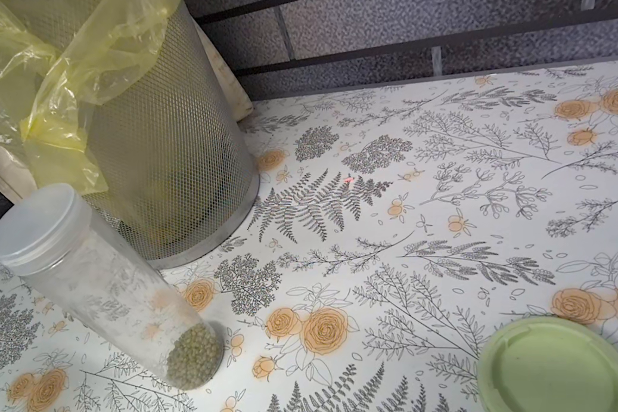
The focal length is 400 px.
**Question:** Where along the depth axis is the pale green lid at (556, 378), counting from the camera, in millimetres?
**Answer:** 241 mm.

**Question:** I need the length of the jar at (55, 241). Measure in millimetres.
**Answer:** 185 mm.

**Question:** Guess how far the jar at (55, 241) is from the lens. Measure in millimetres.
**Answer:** 217 mm.

